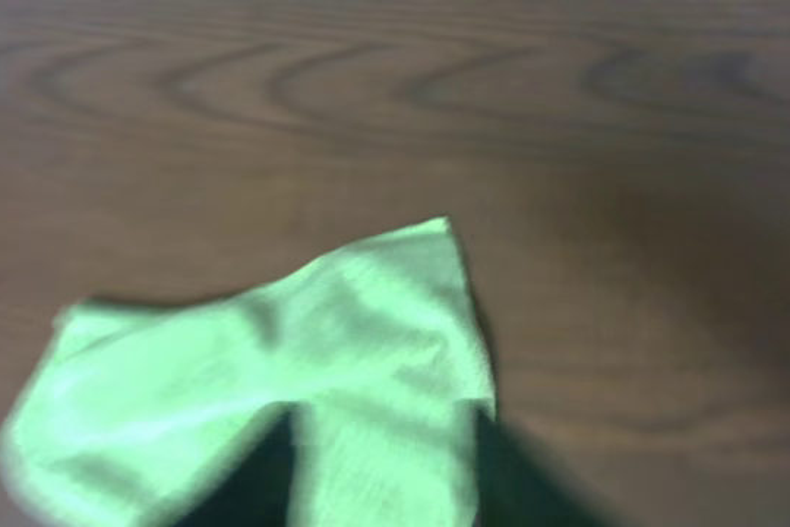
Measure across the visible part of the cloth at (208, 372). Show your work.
Actual size ≈ 31.2 cm
Endpoints: (35, 372), (489, 372)
Apparent size = 489 - 35 = 454 px
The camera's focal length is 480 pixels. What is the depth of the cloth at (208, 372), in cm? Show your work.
Distance from the camera = focal length · actual size / apparent size = 480 · 31.2 / 454 = 33.0 cm
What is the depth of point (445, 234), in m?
0.33
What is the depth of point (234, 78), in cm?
37.5
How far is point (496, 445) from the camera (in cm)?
7.6
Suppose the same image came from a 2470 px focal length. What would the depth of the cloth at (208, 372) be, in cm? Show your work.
Distance from the camera = focal length · actual size / apparent size = 2470 · 31.2 / 454 = 169.7 cm
